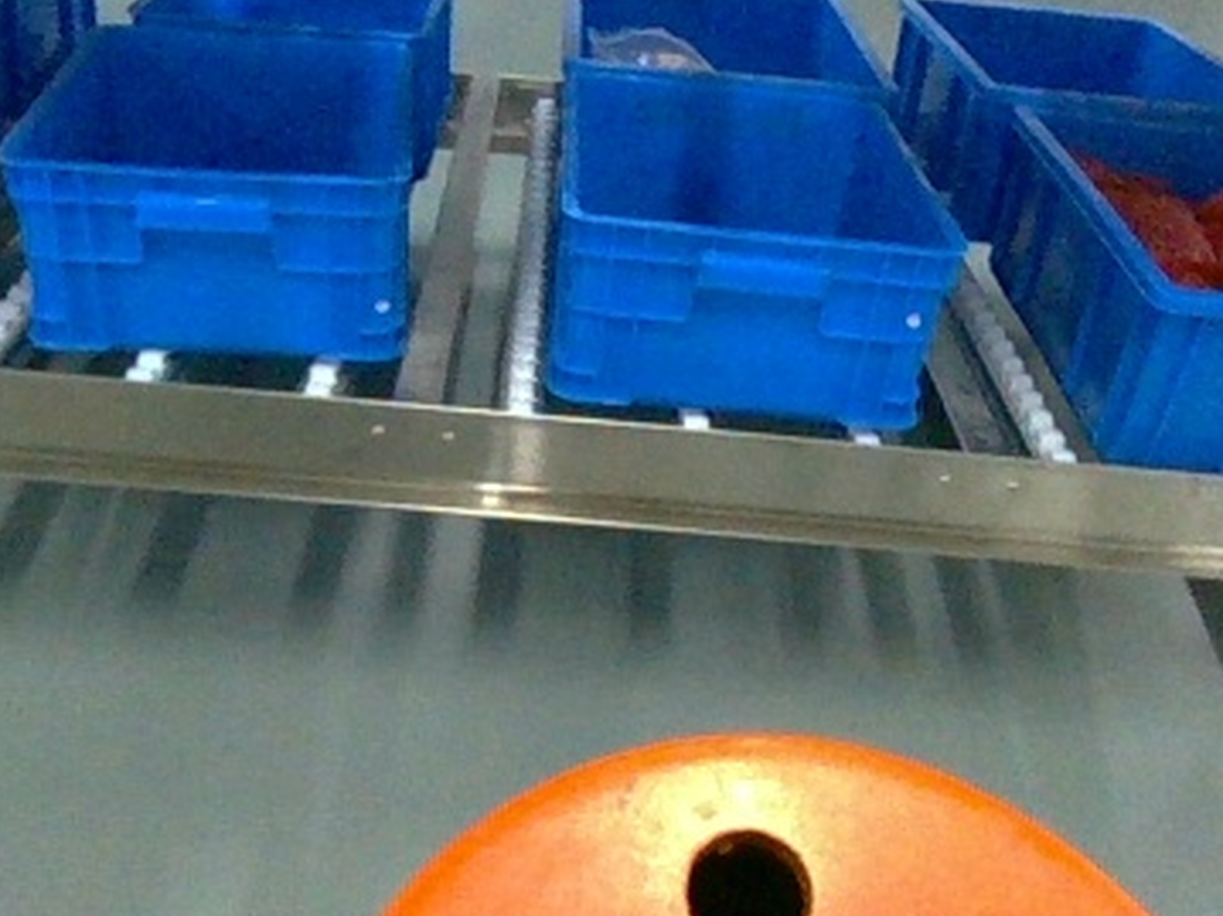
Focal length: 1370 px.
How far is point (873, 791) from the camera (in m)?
0.074
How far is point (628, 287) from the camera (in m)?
1.090
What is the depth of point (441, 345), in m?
1.173
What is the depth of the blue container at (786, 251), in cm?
109.2
